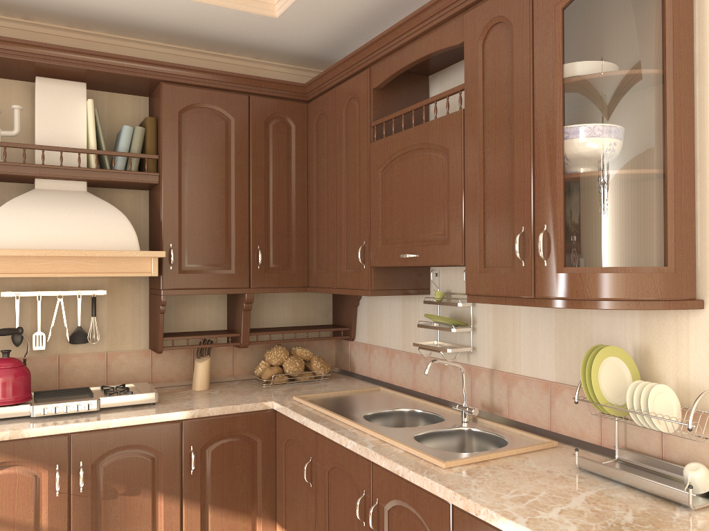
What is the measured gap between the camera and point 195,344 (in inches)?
121

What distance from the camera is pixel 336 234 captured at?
9.14 ft

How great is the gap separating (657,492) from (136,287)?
233 centimetres

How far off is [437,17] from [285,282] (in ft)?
4.68

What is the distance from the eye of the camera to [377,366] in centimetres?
303

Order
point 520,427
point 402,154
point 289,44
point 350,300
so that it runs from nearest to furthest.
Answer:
point 520,427 < point 402,154 < point 289,44 < point 350,300

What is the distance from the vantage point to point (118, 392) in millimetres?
2557

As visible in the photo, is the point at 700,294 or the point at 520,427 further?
the point at 520,427

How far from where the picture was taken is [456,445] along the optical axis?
216 cm

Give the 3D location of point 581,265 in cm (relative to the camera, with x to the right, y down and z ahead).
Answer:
(60, 0, 162)

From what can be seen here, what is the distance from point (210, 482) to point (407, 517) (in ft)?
3.49

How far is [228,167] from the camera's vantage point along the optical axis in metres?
2.86

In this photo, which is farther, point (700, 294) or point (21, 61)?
point (21, 61)

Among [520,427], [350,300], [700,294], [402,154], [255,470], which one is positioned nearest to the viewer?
[700,294]

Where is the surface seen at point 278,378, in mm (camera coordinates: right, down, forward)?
(-372, 555, 3011)

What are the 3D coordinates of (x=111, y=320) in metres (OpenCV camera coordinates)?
(-1.14, 0.26, 2.88)

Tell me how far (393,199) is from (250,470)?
128cm

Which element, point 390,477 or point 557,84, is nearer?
point 557,84

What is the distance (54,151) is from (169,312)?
896 mm

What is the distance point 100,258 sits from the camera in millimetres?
2476

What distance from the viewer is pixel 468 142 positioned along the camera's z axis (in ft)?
6.43

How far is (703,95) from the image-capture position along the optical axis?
1.60 m

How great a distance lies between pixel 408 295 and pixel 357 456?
0.98 m
